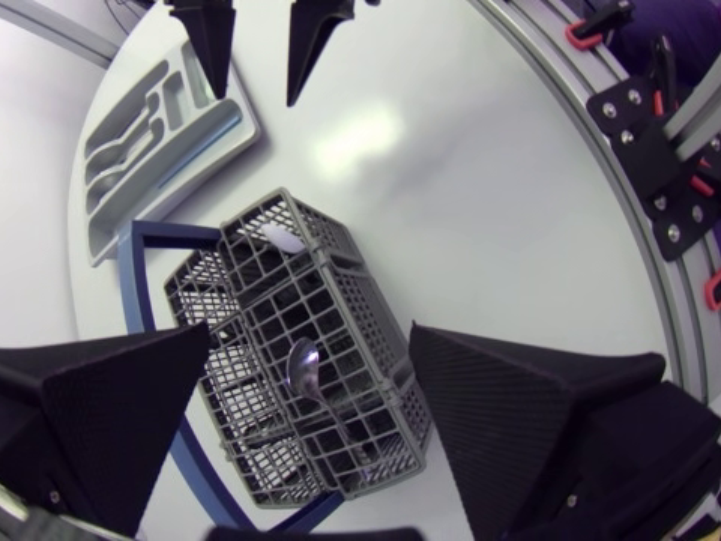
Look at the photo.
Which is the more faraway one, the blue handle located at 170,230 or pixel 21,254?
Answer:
My answer is pixel 21,254.
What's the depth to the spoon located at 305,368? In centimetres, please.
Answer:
Close to 18 cm.
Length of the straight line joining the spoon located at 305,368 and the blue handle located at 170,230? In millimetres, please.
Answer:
Best guess: 123 mm.
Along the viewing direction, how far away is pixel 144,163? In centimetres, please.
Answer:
Pixel 144,163 sits about 39 cm away.
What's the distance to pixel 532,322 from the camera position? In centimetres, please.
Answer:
I'd estimate 28 cm.
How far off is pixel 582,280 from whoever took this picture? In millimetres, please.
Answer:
Maybe 267 mm.
